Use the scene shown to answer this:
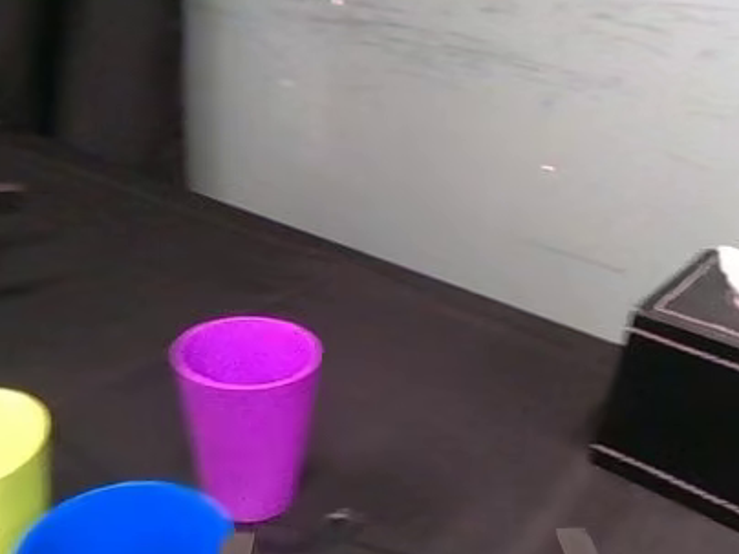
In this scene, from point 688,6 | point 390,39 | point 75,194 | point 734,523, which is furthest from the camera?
point 390,39

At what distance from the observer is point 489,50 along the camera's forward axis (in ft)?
2.645

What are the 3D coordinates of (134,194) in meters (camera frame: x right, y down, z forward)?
(-0.241, -0.084, 0.745)

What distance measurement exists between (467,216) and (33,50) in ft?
1.932

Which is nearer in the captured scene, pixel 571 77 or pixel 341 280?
pixel 341 280

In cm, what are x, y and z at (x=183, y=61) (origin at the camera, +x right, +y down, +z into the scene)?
(-25.7, -29.8, 102.0)

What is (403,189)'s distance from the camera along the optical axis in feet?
3.051

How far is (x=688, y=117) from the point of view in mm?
694

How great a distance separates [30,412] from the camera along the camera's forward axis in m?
0.265

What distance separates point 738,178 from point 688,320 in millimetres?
397

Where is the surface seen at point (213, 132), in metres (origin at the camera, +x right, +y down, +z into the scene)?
(-0.243, -0.224, 1.139)

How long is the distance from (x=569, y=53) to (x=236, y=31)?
1.657 ft

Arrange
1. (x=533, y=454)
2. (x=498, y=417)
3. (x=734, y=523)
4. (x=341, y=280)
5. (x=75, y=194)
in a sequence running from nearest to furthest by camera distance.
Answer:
1. (x=734, y=523)
2. (x=533, y=454)
3. (x=498, y=417)
4. (x=341, y=280)
5. (x=75, y=194)

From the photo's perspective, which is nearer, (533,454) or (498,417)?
(533,454)

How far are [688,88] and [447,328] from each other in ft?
1.179

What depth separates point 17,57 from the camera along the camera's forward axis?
36.04 inches

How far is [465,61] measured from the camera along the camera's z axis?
827 mm

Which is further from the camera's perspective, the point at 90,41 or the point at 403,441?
the point at 90,41

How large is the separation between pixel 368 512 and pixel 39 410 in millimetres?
159

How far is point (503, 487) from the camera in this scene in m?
0.367

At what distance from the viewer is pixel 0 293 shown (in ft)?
1.707

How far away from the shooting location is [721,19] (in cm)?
65.7

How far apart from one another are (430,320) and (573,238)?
0.328 meters
